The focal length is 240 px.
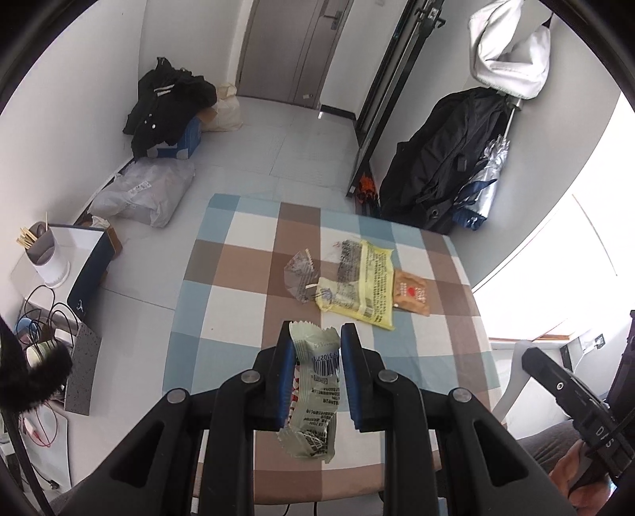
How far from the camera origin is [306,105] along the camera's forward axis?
78.52 inches

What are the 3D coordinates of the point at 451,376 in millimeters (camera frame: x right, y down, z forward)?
(178, 139, 267)

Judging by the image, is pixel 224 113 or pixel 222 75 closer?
pixel 224 113

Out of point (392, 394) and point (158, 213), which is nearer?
point (392, 394)

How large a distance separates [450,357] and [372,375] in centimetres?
27.3

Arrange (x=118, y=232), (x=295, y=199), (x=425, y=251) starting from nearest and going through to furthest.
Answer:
(x=425, y=251) < (x=118, y=232) < (x=295, y=199)

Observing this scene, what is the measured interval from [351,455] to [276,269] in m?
0.228

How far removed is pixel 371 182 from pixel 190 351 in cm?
118.2

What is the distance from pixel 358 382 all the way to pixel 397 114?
1.181m

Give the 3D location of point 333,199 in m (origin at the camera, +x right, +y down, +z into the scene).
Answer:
(0.080, -0.340, 1.132)

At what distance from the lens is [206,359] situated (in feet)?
0.688

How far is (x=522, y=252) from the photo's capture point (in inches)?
14.23

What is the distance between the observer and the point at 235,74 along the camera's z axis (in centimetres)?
167.0

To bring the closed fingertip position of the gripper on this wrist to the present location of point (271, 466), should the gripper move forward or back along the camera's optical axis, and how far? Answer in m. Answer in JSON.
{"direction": "forward", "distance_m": 0.035}

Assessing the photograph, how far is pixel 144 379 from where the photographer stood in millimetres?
492

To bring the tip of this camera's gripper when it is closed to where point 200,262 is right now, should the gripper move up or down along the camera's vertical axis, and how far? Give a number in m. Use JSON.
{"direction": "up", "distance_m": 0.045}

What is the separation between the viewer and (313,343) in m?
0.108

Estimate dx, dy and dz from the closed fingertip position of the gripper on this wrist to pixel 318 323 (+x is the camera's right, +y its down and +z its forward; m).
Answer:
(0.002, 0.024, 0.137)

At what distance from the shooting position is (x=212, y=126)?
121.3 centimetres

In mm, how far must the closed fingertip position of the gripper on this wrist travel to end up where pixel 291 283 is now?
159

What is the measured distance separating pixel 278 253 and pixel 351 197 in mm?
951

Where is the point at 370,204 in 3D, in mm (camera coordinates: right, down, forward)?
(251, -312, 1099)

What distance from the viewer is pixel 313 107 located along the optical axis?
6.594 ft

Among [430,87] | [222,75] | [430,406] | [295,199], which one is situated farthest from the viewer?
[222,75]

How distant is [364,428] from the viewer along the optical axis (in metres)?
0.064

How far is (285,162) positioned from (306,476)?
52.55 inches

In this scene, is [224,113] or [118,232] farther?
[224,113]
